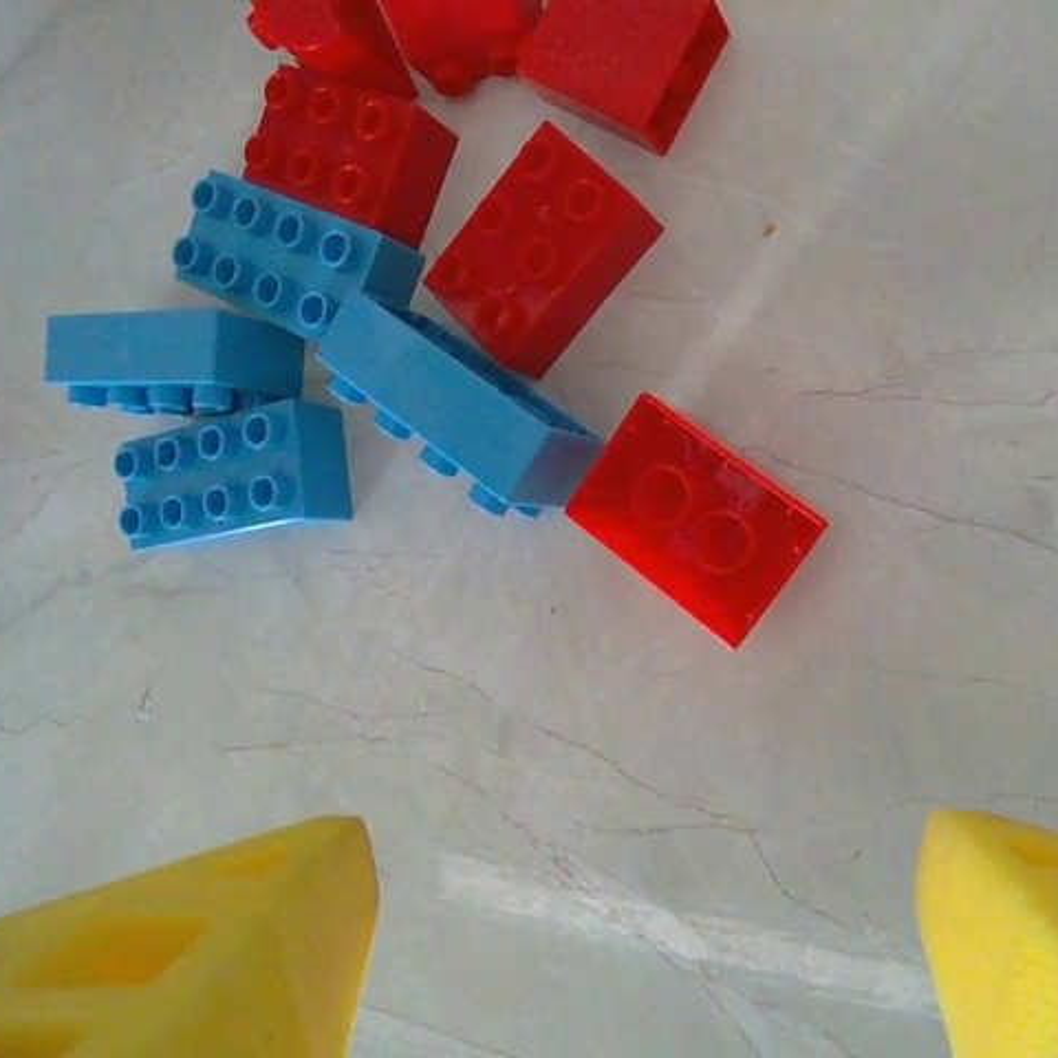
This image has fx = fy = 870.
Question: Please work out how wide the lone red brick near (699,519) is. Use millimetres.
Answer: 31

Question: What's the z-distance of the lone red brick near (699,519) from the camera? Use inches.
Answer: 7.0

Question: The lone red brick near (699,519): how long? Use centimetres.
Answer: 4.7

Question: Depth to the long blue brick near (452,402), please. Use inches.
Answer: 7.4

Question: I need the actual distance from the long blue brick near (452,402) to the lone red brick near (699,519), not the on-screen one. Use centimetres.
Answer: 6.0

